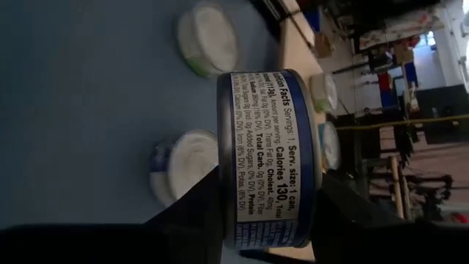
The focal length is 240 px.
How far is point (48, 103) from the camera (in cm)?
16.8
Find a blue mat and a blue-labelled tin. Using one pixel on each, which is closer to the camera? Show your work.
Blue mat: at (80, 110), depth ≈ 18.4 cm
Blue-labelled tin: at (269, 158), depth ≈ 8.0 cm
Comparison: 8.0 < 18.4
Closer to the camera: blue-labelled tin
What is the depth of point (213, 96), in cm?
31.0
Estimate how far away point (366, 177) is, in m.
2.548
